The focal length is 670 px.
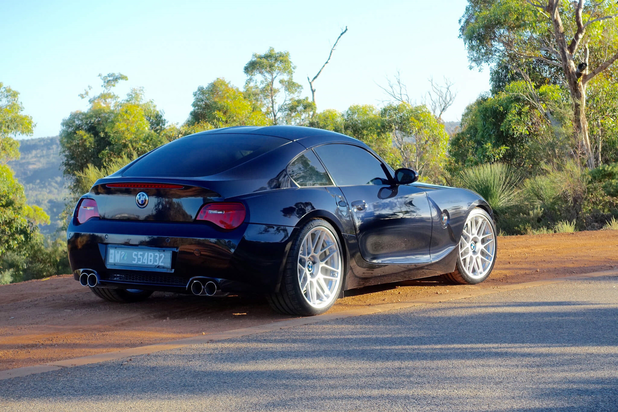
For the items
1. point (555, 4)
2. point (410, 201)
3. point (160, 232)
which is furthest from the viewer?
point (555, 4)

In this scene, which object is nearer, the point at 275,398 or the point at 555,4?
the point at 275,398

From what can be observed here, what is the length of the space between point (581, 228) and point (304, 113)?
32280 mm

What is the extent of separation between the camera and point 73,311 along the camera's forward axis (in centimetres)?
565

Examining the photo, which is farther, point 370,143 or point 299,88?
point 299,88

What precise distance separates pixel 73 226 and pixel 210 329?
55.4 inches

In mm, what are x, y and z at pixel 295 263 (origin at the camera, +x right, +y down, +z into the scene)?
(-94, 418, 4852)

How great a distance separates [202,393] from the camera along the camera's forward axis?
3.26 m

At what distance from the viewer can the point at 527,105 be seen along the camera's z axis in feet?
85.4

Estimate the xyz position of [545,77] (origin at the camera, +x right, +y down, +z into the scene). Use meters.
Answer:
(10.39, -5.66, 29.41)

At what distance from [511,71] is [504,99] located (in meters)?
4.70

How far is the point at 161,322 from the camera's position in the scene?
5121mm

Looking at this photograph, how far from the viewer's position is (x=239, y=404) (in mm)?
3078

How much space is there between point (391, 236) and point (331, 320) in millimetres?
1096

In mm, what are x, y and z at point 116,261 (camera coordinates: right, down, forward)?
(-1416, 411, 4926)

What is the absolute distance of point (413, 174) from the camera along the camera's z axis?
19.8ft

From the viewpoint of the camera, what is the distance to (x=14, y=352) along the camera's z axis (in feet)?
13.9

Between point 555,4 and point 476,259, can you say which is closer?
point 476,259

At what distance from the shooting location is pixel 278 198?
16.1 ft

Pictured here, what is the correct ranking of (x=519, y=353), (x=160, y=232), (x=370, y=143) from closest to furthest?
(x=519, y=353), (x=160, y=232), (x=370, y=143)

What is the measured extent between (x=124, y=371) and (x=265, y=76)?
4700cm

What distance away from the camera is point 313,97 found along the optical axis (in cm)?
4816

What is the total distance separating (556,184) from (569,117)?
615 centimetres
